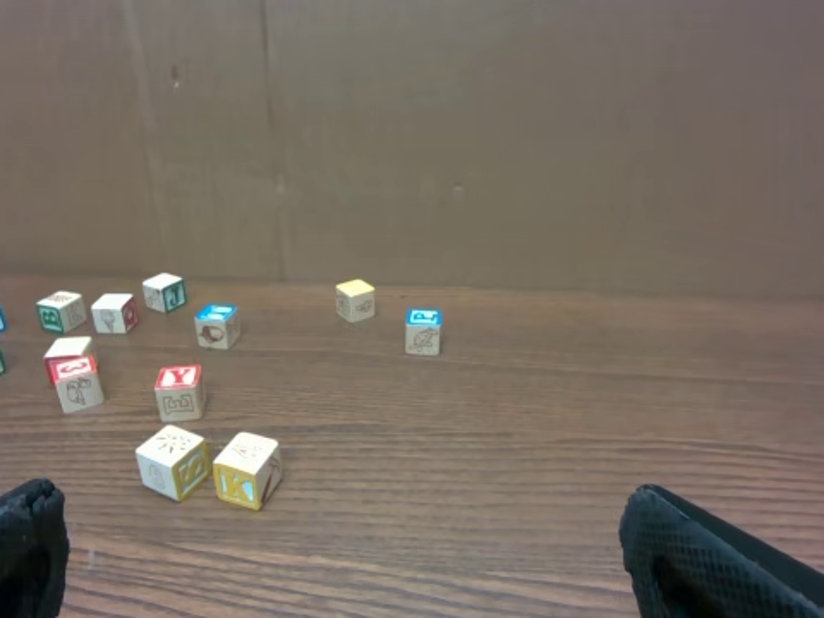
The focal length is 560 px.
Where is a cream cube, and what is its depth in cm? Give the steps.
Pixel: (174, 454)
Edges: (145, 485), (202, 439)
Size in the image = √((202 − 145)² + (485 − 439)²) = 73 px
Real size ≈ 4.7 cm
Depth = focal length × real size / size in the image = 560 × 4.7 / 73 = 36.1 cm
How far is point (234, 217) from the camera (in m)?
0.631
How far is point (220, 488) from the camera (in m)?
0.337
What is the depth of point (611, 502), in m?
0.334
